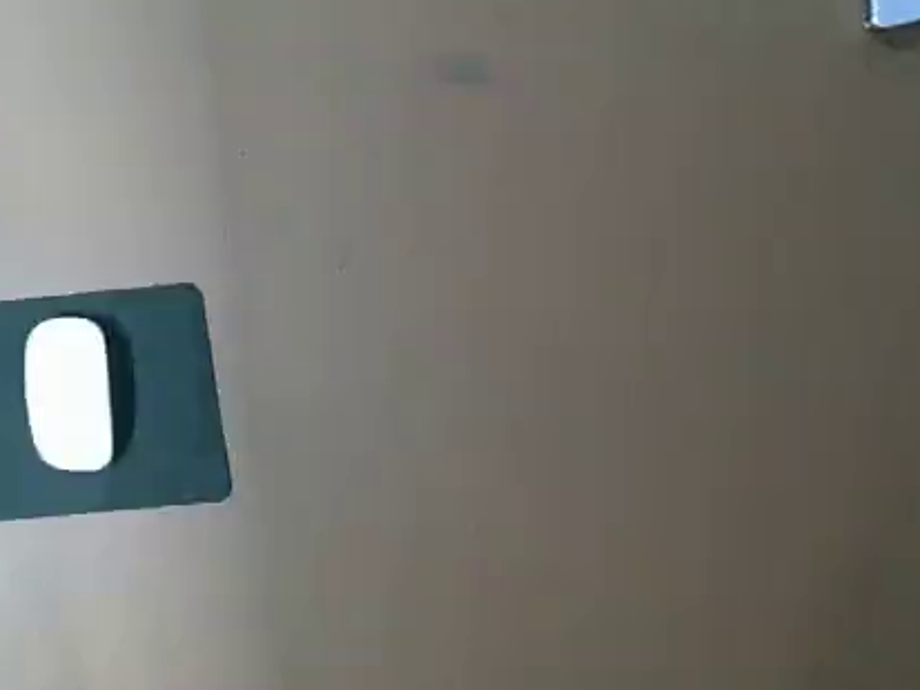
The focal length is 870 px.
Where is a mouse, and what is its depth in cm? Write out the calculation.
Position in the image: (67, 350)
Endpoints: (69, 317), (69, 470)
Size in pixels = 470 - 317 = 153 px
Actual size ≈ 11.2 cm
Depth = focal length * actual size / size in pixels = 870 * 11.2 / 153 = 63.7 cm
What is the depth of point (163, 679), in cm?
68.6
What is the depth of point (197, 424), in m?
0.64
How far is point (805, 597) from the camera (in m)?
0.67
